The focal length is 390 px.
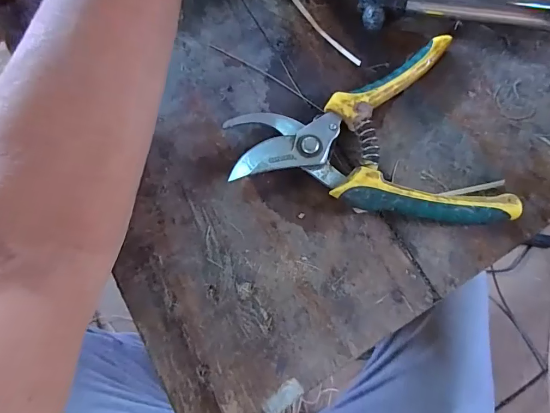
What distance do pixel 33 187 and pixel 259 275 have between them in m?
0.13

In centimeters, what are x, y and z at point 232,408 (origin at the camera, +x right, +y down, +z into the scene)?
(-2.4, 11.5, 23.4)

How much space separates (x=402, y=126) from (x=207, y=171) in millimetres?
141

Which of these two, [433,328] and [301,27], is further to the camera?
[433,328]

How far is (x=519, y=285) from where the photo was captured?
3.019ft

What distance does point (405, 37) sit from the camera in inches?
11.16

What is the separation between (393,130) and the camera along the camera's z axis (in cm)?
26.9

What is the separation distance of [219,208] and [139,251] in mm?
56

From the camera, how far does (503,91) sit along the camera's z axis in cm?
27.1

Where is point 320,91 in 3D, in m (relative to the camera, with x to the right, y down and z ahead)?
(0.034, -0.085, 0.278)

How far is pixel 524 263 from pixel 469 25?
2.732 ft

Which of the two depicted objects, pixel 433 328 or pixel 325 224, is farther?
pixel 433 328

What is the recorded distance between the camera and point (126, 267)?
254mm

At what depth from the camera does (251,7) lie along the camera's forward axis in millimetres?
294

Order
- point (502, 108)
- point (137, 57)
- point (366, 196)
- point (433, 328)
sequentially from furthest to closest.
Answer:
point (433, 328) → point (502, 108) → point (366, 196) → point (137, 57)

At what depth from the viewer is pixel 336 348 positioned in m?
0.24

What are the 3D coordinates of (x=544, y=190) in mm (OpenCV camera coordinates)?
(187, -11, 255)

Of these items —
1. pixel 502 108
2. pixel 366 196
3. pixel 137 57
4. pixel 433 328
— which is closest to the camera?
pixel 137 57

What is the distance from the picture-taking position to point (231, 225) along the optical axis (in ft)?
0.85

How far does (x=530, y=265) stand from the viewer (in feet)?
3.02

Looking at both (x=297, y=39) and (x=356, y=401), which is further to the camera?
(x=356, y=401)

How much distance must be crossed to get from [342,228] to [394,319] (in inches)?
2.52

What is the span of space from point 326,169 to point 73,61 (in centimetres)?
15.3
